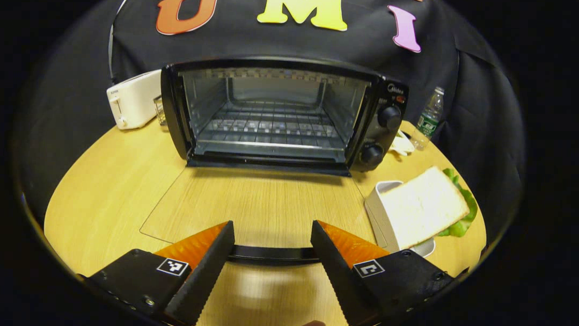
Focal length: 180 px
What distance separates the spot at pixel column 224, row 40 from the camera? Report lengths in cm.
I'd estimate 41.8 cm.
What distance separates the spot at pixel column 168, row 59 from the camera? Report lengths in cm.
I'd estimate 40.8 cm.
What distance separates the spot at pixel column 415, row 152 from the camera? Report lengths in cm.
I'd estimate 37.4 cm.
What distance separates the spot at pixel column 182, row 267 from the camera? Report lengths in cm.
I'd estimate 6.0 cm.
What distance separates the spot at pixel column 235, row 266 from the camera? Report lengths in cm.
I'd estimate 14.9 cm.
